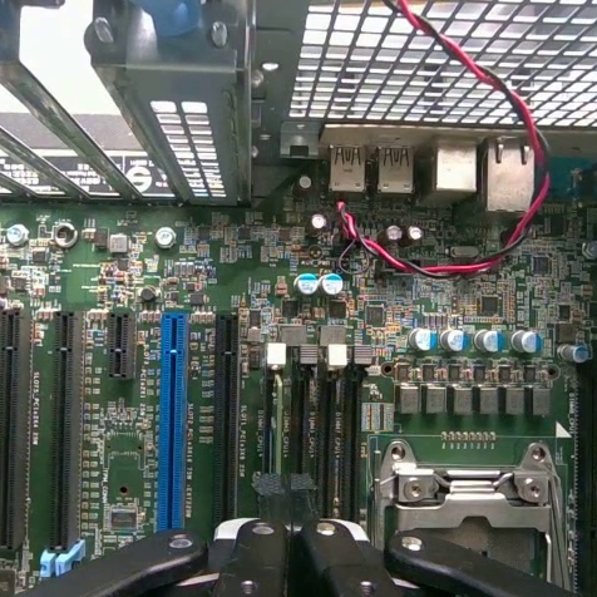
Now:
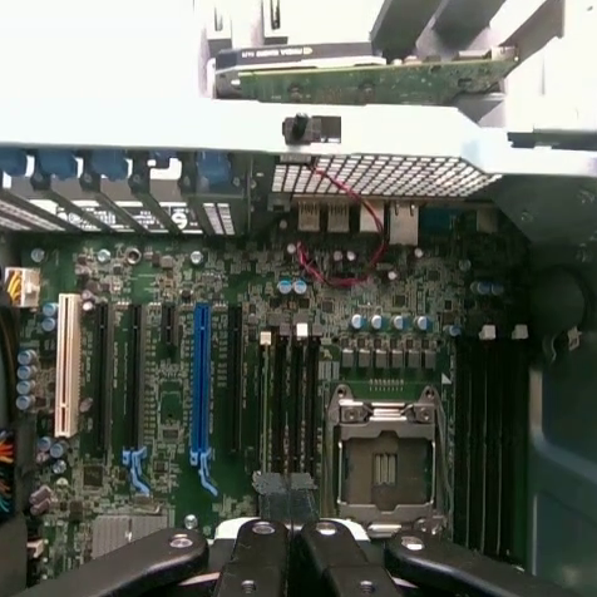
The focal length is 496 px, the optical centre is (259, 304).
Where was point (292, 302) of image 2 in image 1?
[319, 309]
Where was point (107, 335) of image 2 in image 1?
[18, 361]
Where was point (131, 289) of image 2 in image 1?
[61, 287]
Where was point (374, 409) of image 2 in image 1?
[451, 481]
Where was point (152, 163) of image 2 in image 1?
out of view
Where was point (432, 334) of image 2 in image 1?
[540, 359]
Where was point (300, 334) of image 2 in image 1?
[333, 360]
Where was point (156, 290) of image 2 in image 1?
[101, 289]
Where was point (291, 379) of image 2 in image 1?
[317, 431]
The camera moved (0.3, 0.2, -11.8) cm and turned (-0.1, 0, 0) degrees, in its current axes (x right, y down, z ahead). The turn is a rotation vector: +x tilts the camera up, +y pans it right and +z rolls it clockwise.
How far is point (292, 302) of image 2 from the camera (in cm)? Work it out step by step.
Same point in image 1: (319, 309)
Lens distortion: small
Corrected for the turn = (319, 309) rotated by (0.1, 0, 0) degrees = (319, 308)
Disparity in x = 319 - 292 = 27 px
Pixels from centre = 319 - 259 = 60 px
Depth = (focal length * move right - pixels from centre * move ahead) / disparity = (496 * 0.3 - 60 * (-11.8)) / 27 = (148.8 - (-708)) / 27 = 856.8 / 27 = 31.7 cm
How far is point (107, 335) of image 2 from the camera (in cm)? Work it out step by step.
Same point in image 1: (18, 361)
Lens distortion: small
Corrected for the turn = (18, 361) rotated by (0.1, 0, 0) degrees = (18, 360)
Disparity in x = 18 - 107 = -89 px
Pixels from centre = 18 - 259 = -241 px
Depth = (focal length * move right - pixels from centre * move ahead) / disparity = (496 * 0.3 - (-241) * (-11.8)) / (-89) = (148.8 - 2843.8) / (-89) = -2695 / (-89) = 30.3 cm
